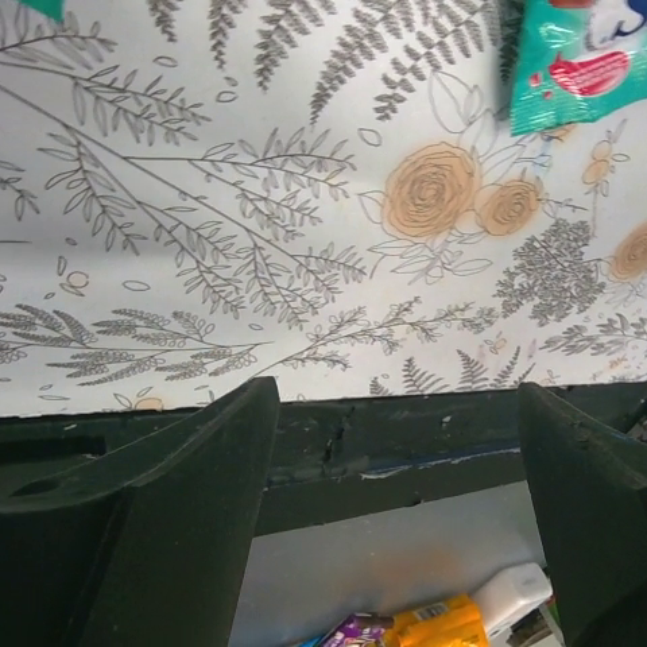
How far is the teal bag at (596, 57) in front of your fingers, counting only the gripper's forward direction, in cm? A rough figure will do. Approx. 9 cm
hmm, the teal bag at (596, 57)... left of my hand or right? Right
